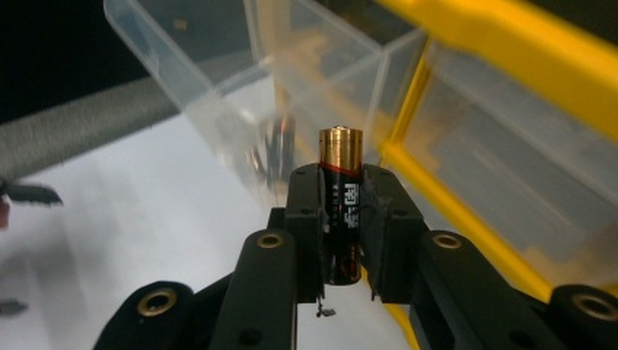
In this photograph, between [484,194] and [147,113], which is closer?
[484,194]

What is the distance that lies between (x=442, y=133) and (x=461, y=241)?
109mm

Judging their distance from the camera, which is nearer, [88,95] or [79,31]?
[79,31]

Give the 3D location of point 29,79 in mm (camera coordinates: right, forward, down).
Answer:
(-944, 1067, -322)

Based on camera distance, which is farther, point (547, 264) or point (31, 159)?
point (31, 159)

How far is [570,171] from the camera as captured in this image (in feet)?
0.39

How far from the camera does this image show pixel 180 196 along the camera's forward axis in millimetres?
421

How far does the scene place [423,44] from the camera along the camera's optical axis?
0.459 ft

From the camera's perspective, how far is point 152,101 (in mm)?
1280

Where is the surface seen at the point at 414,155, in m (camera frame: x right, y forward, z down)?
(0.065, 0.193, -0.012)

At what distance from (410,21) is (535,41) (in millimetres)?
54

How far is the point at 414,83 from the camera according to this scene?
0.524 ft

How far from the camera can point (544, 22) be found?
0.333 feet

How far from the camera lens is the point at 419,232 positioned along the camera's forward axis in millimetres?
74

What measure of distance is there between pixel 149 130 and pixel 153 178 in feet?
0.30

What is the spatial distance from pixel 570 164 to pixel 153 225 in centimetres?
41.2

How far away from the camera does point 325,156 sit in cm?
9.3
